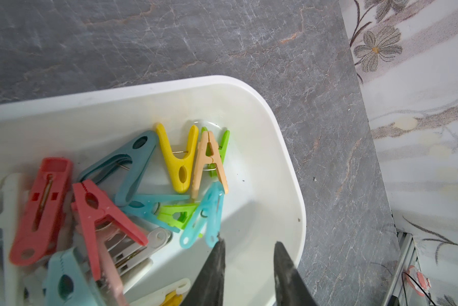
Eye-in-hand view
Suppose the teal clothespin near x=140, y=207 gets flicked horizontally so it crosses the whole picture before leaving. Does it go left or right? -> Right.
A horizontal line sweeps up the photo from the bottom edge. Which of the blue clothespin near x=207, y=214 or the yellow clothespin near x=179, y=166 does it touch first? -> The blue clothespin.
